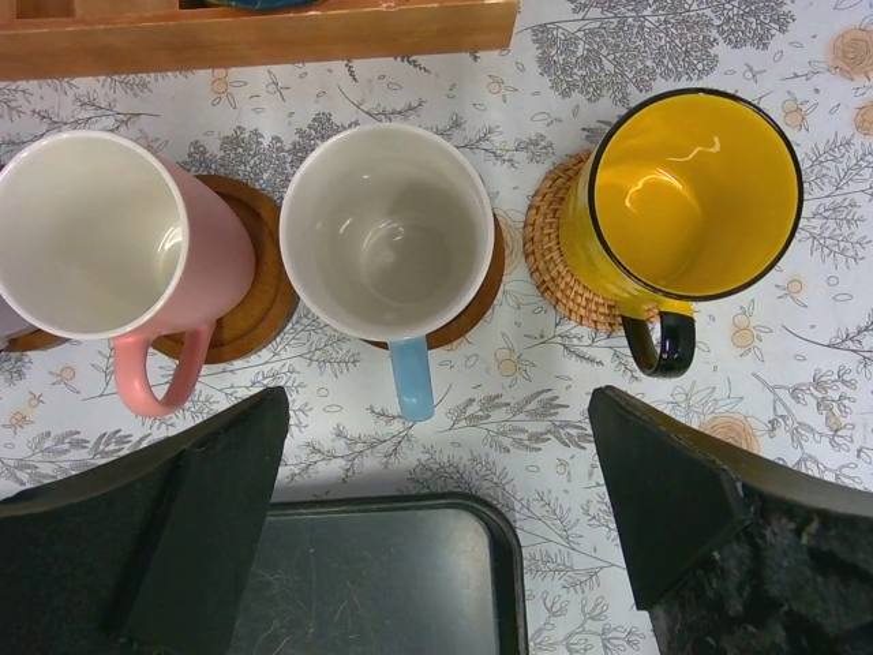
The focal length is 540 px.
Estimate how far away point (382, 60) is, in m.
0.312
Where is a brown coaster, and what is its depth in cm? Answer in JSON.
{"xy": [255, 321], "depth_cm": 30.5}
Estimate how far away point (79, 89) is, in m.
0.316
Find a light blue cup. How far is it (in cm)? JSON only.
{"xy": [386, 228], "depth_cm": 30.1}
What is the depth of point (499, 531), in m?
0.296
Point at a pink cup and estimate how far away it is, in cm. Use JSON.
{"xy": [123, 251], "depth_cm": 26.6}
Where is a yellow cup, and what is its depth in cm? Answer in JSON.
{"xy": [679, 214], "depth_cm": 29.4}
